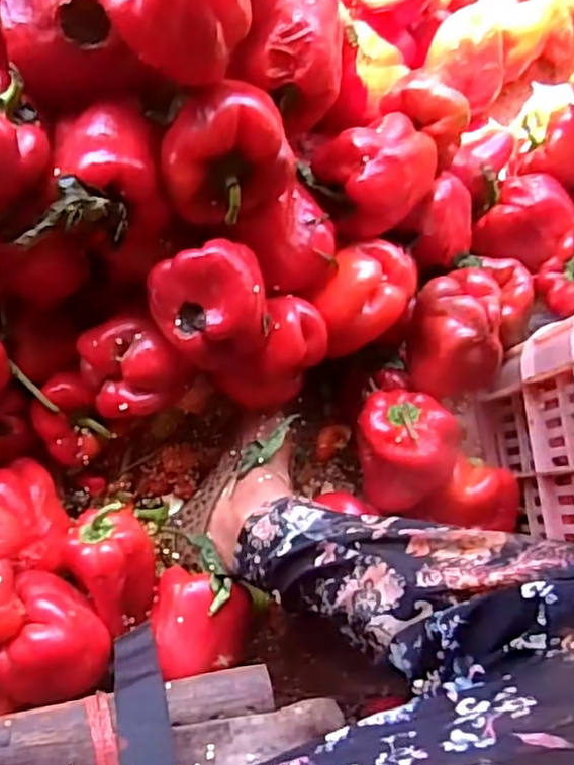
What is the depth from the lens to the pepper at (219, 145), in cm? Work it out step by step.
Edge pixels: (228, 80), (228, 226)
Real span across the line of sight ~ 10.4 cm
Apparent span = 226 - 80 = 146 px
Focal length ~ 670 px
Depth = focal length * real span / apparent span = 670 * 10.4 / 146 = 47.7 cm
